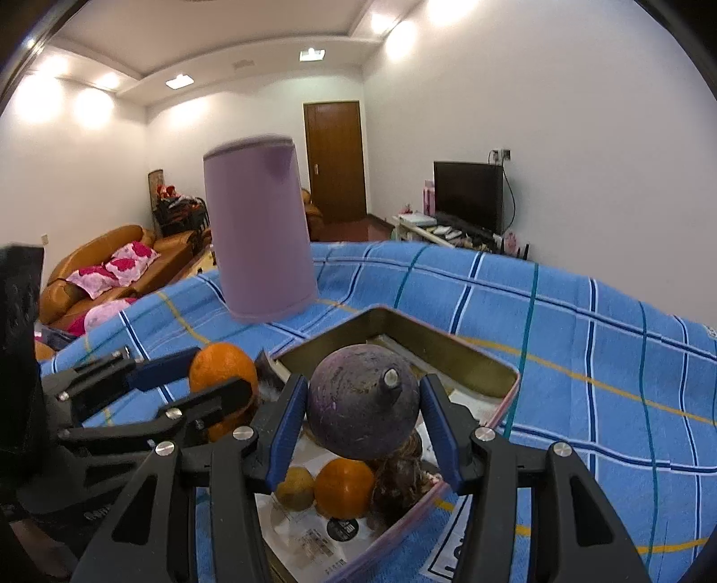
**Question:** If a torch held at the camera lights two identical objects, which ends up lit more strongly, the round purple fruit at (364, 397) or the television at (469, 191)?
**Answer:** The round purple fruit

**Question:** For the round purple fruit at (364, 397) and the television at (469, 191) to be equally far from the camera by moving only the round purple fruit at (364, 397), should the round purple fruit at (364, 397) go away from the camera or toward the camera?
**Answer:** Away from the camera

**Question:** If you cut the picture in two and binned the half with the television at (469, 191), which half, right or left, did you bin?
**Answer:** Right

